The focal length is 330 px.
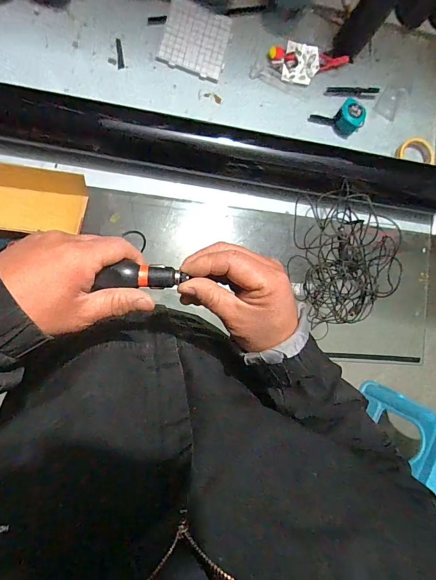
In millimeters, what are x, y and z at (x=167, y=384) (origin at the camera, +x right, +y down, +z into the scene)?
(-46, 87, 292)

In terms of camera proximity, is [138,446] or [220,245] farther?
[220,245]

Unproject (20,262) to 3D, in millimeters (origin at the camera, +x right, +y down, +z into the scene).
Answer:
(-146, -19, 242)

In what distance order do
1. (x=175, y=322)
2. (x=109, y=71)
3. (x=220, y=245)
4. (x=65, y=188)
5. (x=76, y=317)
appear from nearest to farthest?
(x=76, y=317) → (x=220, y=245) → (x=175, y=322) → (x=65, y=188) → (x=109, y=71)

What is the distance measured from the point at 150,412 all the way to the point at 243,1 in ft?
3.012

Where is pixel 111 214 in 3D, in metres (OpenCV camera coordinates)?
(-0.246, -0.169, 0.771)

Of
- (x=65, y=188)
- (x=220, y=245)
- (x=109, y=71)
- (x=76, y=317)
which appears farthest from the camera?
(x=109, y=71)

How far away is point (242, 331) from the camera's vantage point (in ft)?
1.005

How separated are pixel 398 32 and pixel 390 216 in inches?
18.15

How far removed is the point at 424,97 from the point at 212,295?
0.942 meters

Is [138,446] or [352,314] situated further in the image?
[352,314]

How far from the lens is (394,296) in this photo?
3.265 ft

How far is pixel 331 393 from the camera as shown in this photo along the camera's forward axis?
358mm

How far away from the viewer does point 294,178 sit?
0.815 metres

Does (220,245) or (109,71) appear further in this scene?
(109,71)

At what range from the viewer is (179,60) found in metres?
0.795

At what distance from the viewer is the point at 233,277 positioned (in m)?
0.286

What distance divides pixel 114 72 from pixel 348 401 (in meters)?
0.817

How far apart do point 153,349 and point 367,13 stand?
3.024ft

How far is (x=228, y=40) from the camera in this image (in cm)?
81.9

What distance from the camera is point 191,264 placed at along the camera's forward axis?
0.295 meters

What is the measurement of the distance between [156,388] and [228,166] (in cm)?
67.7

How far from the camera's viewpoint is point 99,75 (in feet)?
2.507
